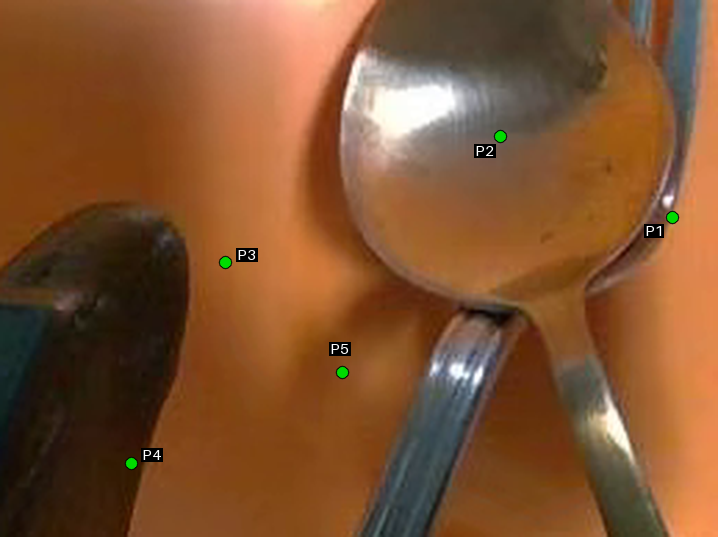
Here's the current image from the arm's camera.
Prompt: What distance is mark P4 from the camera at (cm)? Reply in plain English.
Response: The estimated depth of mark P4 from the camera is 9.2 cm.

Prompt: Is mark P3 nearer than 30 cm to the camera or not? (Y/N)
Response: Y

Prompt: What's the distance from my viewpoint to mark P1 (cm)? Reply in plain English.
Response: The depth of mark P1 is 13.8 cm.

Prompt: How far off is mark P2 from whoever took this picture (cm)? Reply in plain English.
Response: The depth of mark P2 is 13.7 cm.

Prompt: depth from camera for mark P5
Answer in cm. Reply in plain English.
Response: The photo places mark P5 at a depth of 15.0 cm.

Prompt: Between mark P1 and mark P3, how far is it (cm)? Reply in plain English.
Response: In the real scene, mark P3 and mark P1 are separated by 5.9 cm, point to point.

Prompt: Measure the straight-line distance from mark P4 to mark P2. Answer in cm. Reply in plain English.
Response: Mark P2 lies at a distance from mark P4 of about 6.6 cm.

